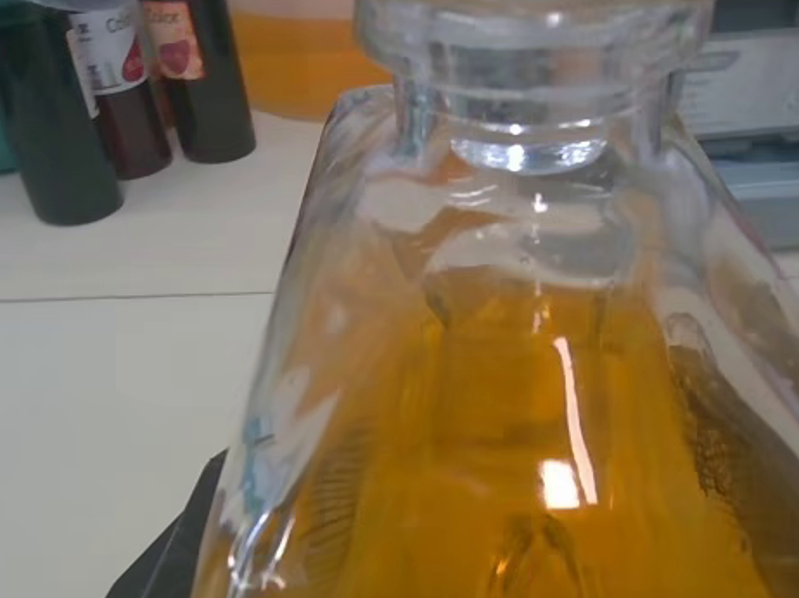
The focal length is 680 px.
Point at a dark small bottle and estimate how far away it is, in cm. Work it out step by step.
Position in the image: (184, 42)
Opposite edges: (160, 69), (235, 53)
Span in the image = √((235 − 160)² + (69 − 53)²) = 77 px
Physical span ≈ 3.5 cm
Depth = focal length × physical span ÷ span in the image = 680 × 3.5 ÷ 77 = 30.9 cm
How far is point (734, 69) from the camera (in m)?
0.247
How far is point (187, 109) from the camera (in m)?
0.320
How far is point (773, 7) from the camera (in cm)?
23.6
